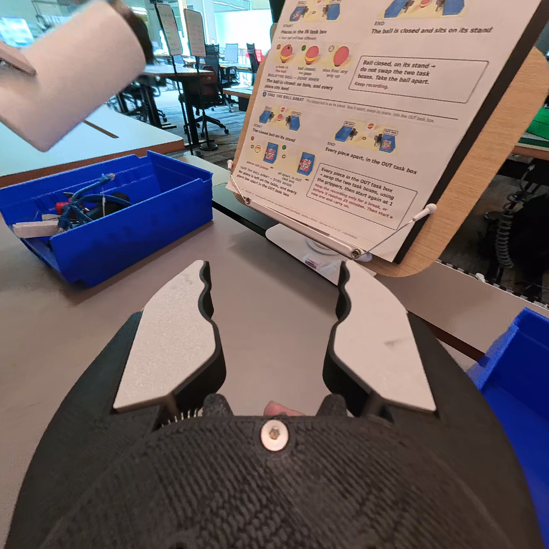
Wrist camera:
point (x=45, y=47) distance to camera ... 250 mm
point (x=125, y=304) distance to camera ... 342 mm
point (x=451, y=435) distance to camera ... 54 mm
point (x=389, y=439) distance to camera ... 50 mm
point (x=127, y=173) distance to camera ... 511 mm
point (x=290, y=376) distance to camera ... 277 mm
